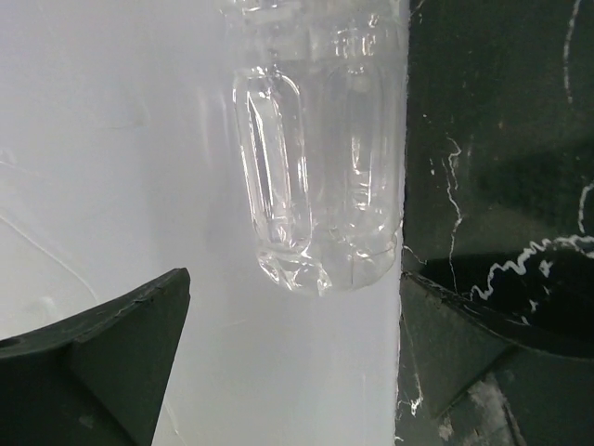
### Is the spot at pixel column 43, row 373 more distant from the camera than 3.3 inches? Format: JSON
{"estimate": false}

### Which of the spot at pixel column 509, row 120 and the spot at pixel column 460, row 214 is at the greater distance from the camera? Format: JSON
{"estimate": "spot at pixel column 460, row 214"}

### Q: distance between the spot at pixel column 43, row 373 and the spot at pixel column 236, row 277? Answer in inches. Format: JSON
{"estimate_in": 4.1}

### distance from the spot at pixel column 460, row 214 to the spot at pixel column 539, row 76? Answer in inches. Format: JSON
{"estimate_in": 1.9}

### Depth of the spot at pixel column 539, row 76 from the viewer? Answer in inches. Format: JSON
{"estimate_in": 3.4}

